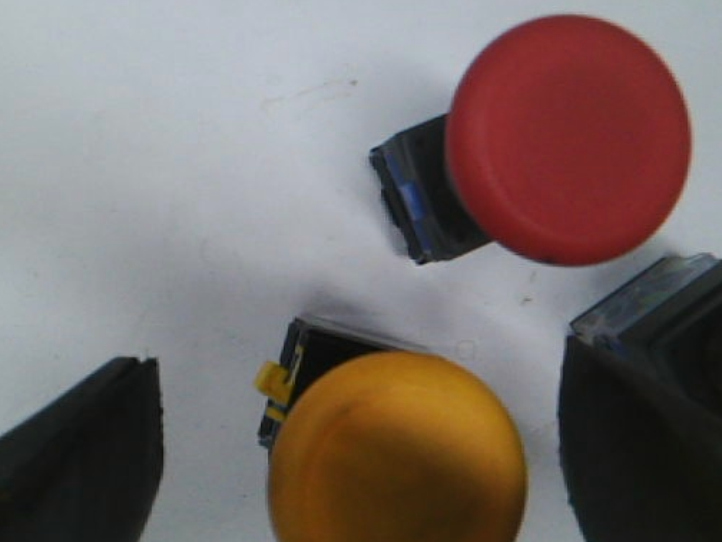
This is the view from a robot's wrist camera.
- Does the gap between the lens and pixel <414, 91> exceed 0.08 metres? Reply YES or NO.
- YES
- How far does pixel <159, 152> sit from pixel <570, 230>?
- 0.106 metres
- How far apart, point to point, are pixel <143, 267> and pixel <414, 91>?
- 0.082 metres
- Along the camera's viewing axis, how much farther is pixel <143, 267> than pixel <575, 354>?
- 0.058 metres
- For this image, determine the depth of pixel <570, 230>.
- 0.108 metres
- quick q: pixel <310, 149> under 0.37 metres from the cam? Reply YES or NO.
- YES
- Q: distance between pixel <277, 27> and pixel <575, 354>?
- 0.112 metres
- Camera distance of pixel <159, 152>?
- 0.172 metres
